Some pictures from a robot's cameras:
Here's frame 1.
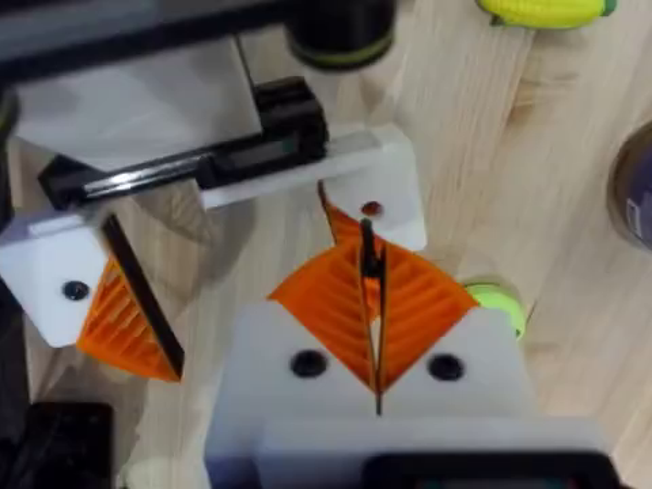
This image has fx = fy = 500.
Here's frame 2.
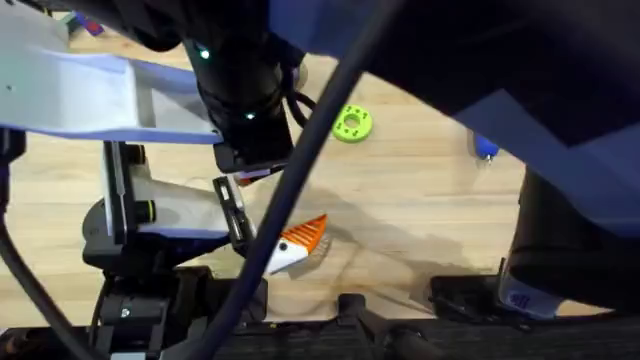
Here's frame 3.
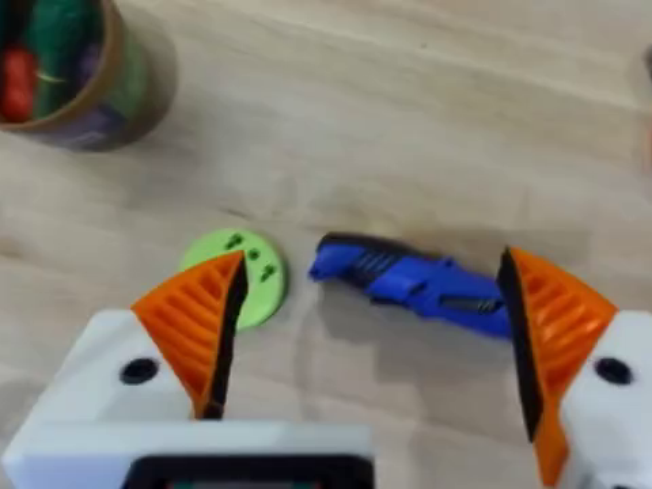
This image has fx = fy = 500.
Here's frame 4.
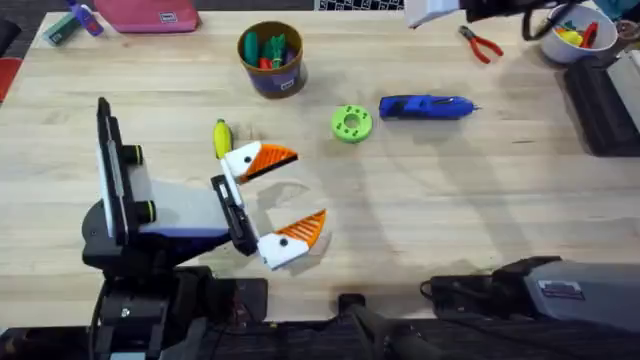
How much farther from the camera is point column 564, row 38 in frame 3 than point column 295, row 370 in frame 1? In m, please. 0.27 meters
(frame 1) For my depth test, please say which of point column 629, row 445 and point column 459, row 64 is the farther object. point column 629, row 445
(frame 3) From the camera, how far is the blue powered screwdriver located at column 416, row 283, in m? 0.39 meters
